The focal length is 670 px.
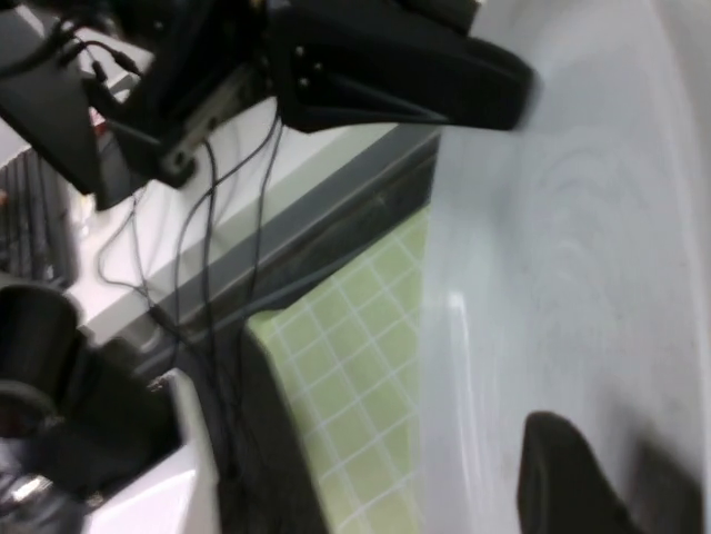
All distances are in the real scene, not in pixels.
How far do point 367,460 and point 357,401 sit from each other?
0.059 meters

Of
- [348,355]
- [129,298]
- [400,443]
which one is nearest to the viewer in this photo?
[400,443]

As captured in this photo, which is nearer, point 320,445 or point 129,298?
point 320,445

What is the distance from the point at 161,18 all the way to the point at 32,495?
41.9 centimetres

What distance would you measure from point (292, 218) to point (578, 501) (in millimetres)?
701

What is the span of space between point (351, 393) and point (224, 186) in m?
0.308

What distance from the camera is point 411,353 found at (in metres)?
0.617

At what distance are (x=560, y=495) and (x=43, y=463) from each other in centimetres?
45.1

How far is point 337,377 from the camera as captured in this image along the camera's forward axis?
2.114 feet

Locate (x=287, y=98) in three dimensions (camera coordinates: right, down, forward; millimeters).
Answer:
(-20, -55, 201)

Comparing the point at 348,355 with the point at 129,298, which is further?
the point at 129,298

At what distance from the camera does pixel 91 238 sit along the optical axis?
87.8 cm

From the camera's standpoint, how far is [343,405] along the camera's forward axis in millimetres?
623

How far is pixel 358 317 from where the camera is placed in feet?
2.214

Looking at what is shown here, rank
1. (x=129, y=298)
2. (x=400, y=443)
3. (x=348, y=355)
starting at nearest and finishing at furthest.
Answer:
(x=400, y=443), (x=348, y=355), (x=129, y=298)

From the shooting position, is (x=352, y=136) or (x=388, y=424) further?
(x=352, y=136)

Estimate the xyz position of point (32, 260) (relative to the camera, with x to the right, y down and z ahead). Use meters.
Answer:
(-0.407, -0.027, 0.863)

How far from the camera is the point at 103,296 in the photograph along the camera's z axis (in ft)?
2.602

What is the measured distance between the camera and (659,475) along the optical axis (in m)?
0.115

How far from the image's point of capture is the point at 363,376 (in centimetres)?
62.9

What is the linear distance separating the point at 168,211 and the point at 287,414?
31.5 cm

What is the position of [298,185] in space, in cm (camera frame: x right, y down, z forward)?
(-6.1, -10.8, 75.0)

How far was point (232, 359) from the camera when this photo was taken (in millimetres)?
737
